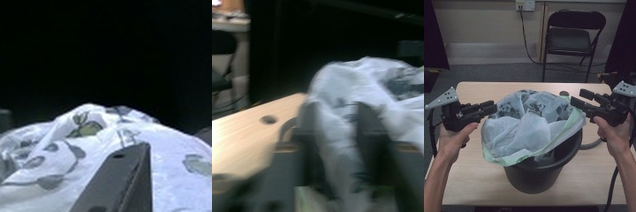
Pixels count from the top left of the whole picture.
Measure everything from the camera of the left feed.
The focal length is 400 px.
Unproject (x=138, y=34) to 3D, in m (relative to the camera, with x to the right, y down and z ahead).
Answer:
(0.136, -0.284, 1.663)

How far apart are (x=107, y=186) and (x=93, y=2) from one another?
58.82 inches

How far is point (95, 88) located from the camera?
1.60m

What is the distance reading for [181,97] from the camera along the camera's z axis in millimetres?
1849

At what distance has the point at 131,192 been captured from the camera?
0.09 metres

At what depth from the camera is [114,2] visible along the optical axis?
1579mm

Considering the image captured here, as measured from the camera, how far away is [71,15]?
1.49 m

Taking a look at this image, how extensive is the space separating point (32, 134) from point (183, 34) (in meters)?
1.55

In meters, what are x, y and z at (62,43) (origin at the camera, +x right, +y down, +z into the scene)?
(-0.137, -0.209, 1.485)

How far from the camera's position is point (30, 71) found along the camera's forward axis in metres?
1.44

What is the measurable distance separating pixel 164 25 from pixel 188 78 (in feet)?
0.85

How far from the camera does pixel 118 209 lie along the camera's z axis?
0.08m

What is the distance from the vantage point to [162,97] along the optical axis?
1796 mm

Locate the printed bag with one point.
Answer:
(188, 196)
